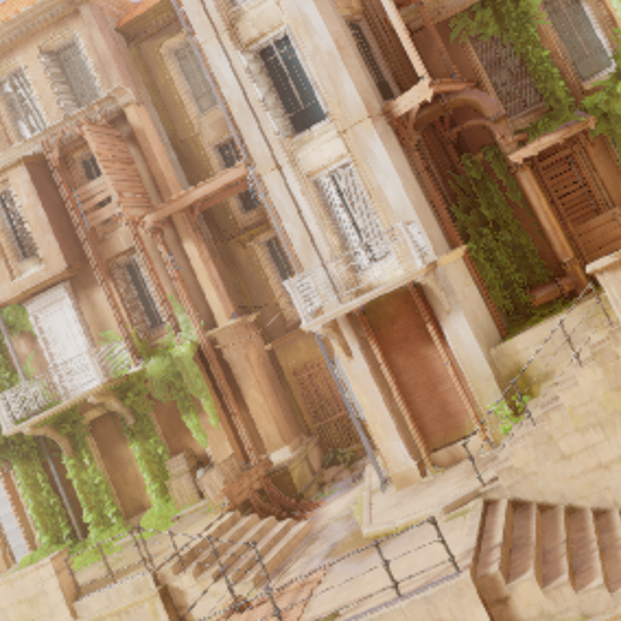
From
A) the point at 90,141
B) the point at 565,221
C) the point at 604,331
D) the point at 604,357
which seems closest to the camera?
the point at 604,357

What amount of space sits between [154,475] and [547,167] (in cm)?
1532

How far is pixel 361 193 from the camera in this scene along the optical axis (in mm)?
17429

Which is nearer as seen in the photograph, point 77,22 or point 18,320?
point 77,22

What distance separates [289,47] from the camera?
17685 millimetres

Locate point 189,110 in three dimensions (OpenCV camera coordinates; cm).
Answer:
(-417, -712, 2476)

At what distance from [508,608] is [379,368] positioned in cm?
698

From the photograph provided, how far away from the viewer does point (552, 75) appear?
1748 cm

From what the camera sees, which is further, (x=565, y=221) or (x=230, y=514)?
(x=230, y=514)

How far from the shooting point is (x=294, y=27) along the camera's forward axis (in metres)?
17.1

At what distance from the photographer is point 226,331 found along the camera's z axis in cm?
2295

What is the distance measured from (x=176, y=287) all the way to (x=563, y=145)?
12750mm

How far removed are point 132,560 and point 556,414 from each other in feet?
40.0

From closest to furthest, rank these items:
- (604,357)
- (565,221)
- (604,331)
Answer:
(604,357) < (604,331) < (565,221)

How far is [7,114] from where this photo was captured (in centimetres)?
2511

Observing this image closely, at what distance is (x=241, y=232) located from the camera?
24266mm

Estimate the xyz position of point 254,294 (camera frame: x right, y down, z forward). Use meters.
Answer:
(-1.74, -0.73, 24.75)

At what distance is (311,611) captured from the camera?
14.0 m

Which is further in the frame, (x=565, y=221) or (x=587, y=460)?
(x=565, y=221)

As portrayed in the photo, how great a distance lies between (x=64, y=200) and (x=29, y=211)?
3.81 ft

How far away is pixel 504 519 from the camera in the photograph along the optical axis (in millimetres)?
13453

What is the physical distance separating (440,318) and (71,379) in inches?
542

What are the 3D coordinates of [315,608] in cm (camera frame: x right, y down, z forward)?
(26, 521, 1400)
